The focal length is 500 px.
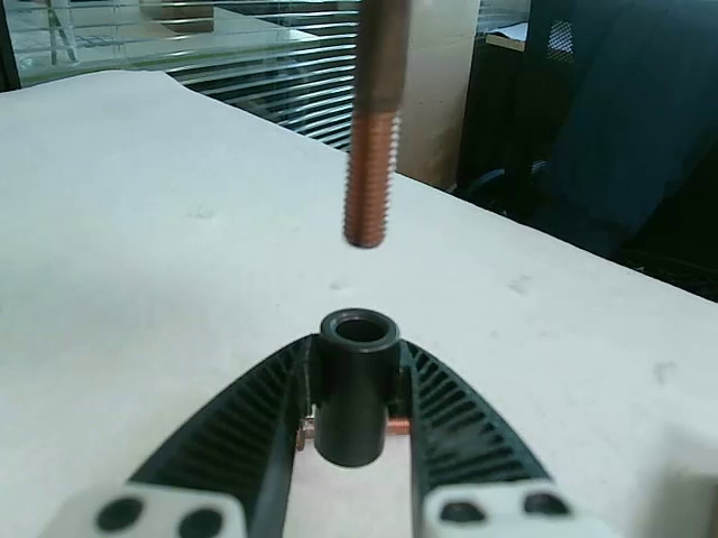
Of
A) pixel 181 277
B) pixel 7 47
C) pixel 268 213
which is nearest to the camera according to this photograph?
pixel 181 277

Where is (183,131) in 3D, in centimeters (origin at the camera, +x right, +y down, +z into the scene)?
(-20.5, -15.2, 56.0)

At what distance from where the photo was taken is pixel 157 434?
254mm

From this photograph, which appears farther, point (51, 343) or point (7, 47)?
point (7, 47)

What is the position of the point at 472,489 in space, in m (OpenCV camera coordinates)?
(0.017, 0.035, 0.081)

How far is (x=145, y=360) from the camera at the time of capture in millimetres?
291

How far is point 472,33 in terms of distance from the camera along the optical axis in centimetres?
165.3

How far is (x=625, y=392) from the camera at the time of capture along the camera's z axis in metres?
0.313

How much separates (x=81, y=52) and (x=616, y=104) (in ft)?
2.591

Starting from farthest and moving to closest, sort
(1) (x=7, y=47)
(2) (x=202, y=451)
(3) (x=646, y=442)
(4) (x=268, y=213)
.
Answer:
(1) (x=7, y=47) > (4) (x=268, y=213) > (3) (x=646, y=442) > (2) (x=202, y=451)

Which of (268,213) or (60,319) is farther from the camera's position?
(268,213)

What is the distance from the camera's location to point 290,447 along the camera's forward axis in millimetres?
105

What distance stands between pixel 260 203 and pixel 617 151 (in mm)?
435

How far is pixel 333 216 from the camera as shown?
446 millimetres

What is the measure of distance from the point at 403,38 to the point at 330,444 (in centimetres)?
10.2

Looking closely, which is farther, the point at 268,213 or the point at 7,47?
the point at 7,47

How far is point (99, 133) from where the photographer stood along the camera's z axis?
52.9 cm

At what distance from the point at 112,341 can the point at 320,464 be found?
147mm

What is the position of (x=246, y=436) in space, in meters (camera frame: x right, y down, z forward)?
(-0.023, 0.031, 0.094)

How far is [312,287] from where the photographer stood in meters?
0.362

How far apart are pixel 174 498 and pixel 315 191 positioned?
42.3cm

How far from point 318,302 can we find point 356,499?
14.4 cm

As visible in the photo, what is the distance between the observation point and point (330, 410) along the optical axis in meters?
0.133
